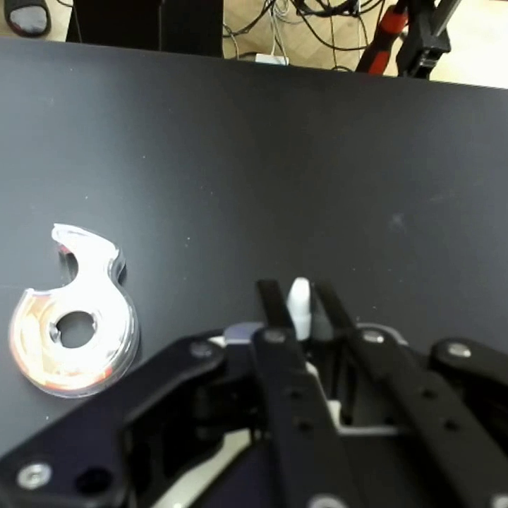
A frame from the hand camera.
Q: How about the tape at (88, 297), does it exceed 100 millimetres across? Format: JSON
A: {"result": false}
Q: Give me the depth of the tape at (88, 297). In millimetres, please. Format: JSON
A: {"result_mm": 279}
